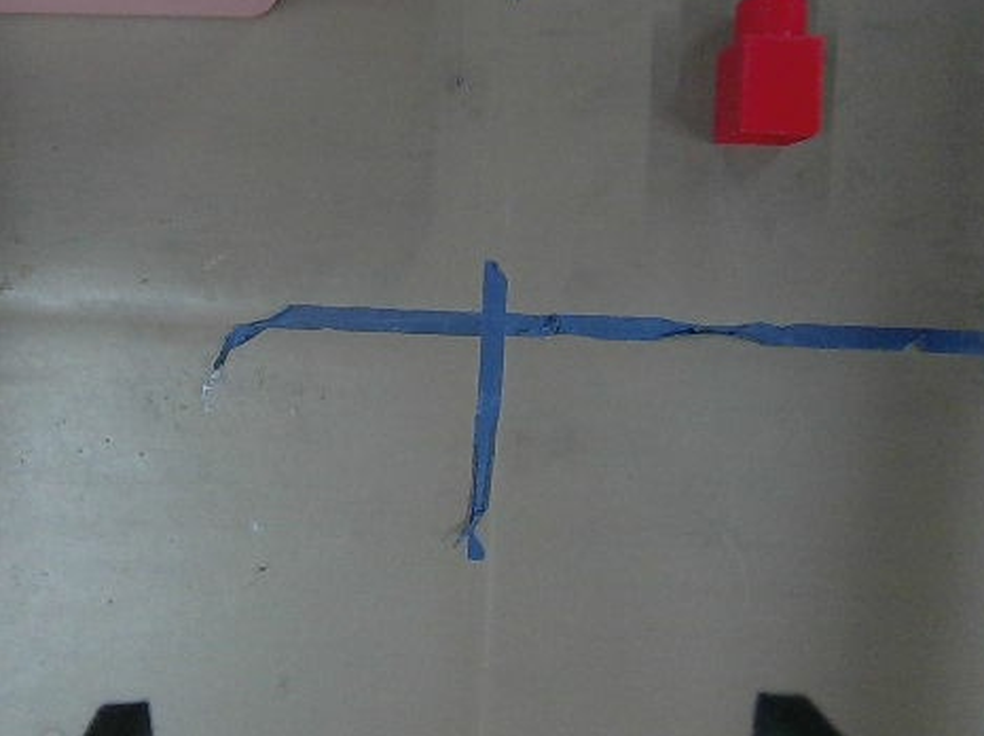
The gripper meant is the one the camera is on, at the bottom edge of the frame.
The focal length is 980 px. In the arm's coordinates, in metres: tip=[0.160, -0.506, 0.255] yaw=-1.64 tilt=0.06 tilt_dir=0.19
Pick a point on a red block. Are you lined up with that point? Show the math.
Red block: pixel (773, 68)
Spot straight below the gripper: (415, 479)
Gap right in the picture ≈ 0.138 m
Gap up in the picture ≈ 0.161 m
Picture right, in the arm's axes = (cos(yaw), sin(yaw)) = (cos(-1.64), sin(-1.64)) = (-0.069, -0.998)
Picture up, in the arm's axes = (-sin(yaw), cos(yaw)) = (0.998, -0.069)
Move = gap right * picture right + gap up * picture up = 0.138 * (-0.069, -0.998) + 0.161 * (0.998, -0.069) = (0.151, -0.149) m
New position = tip + move = (0.160, -0.506) + (0.151, -0.149) = (0.311, -0.655) m
Distance to move = sqrt(0.151^2 + (-0.149)^2) = 0.212 m
Lined up (within 0.02 m)? 0.212 >= 0.02, so no
